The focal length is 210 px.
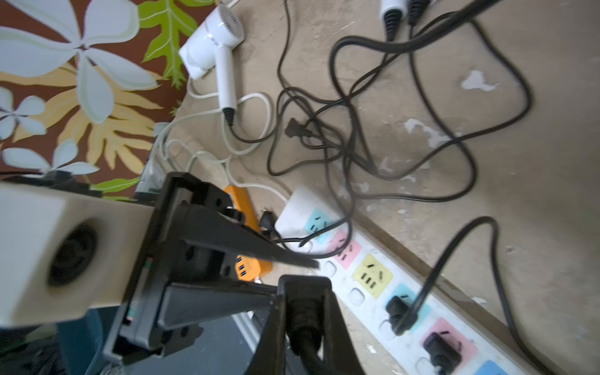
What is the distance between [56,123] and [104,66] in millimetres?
154

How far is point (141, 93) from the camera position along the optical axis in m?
0.538

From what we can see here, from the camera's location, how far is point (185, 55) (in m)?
0.475

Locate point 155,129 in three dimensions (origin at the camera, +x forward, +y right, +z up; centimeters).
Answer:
(60.5, -41.2, 15.3)

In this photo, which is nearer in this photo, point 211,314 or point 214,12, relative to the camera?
point 211,314

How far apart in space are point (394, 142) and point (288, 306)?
24.8cm

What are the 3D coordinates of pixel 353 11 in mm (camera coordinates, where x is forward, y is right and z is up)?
(325, 86, 253)

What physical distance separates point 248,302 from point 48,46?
614 mm

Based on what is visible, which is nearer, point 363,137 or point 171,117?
point 363,137

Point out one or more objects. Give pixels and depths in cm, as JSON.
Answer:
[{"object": "black plug", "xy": [303, 312], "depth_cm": 8.1}]

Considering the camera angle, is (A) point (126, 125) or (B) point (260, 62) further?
(A) point (126, 125)

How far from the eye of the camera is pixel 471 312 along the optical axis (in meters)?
0.216

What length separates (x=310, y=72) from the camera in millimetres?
355

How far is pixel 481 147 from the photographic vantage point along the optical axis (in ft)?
0.741

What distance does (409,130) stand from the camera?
265mm

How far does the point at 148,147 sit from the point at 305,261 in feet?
2.204

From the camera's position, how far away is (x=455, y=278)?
225 millimetres

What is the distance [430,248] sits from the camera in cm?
24.0
